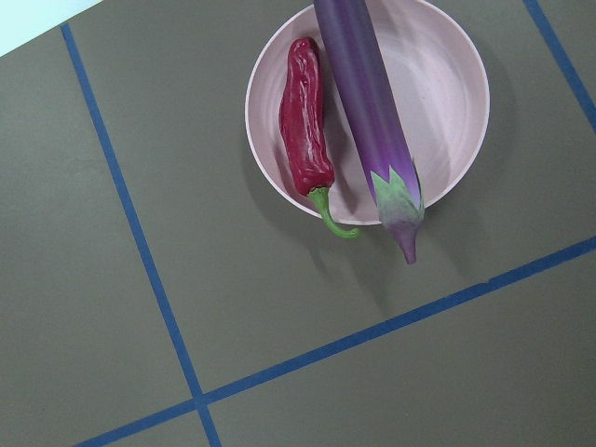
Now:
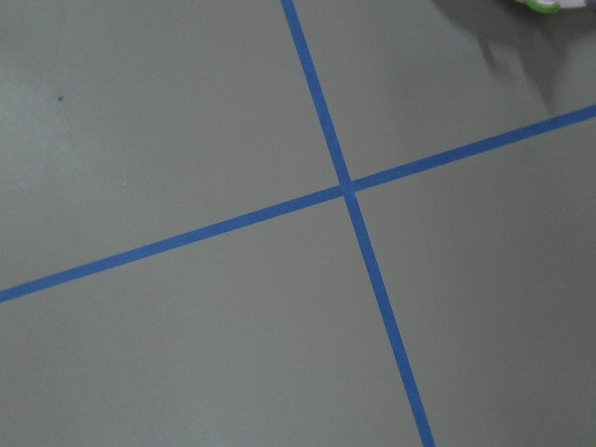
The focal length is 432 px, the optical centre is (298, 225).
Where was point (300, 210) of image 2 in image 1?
[159, 425]
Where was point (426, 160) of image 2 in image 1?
[270, 370]
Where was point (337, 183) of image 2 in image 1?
[190, 397]
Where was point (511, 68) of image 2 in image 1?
[342, 274]
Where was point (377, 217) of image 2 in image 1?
[230, 429]
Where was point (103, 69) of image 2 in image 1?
out of view
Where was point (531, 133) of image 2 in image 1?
[368, 337]
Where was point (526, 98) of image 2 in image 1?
[360, 302]
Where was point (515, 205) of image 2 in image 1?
[359, 411]
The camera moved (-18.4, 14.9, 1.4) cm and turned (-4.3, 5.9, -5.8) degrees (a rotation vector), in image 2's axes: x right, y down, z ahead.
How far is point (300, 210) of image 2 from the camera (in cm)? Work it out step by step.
Same point in image 1: (159, 425)
Lens distortion: small
Corrected for the turn = (159, 425) rotated by (4.3, -5.9, 5.8) degrees = (95, 377)
Shift in x = 95 − 300 = -205 px
Pixels from centre = 95 − 298 = -203 px
Depth = (focal length × move right − pixels from centre × move ahead) ÷ shift = (432 × (-18.4) − (-203) × 1.4) ÷ (-205) = (-7948.8 − (-284.2)) ÷ (-205) = -7664.6 ÷ (-205) = 37.4 cm
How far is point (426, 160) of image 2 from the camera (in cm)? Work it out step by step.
Same point in image 1: (270, 370)
Lens distortion: small
Corrected for the turn = (270, 370) rotated by (4.3, -5.9, 5.8) degrees = (213, 331)
Shift in x = 213 − 426 = -213 px
Pixels from centre = 213 − 298 = -85 px
Depth = (focal length × move right − pixels from centre × move ahead) ÷ shift = (432 × (-18.4) − (-85) × 1.4) ÷ (-213) = (-7948.8 − (-119)) ÷ (-213) = -7829.8 ÷ (-213) = 36.8 cm
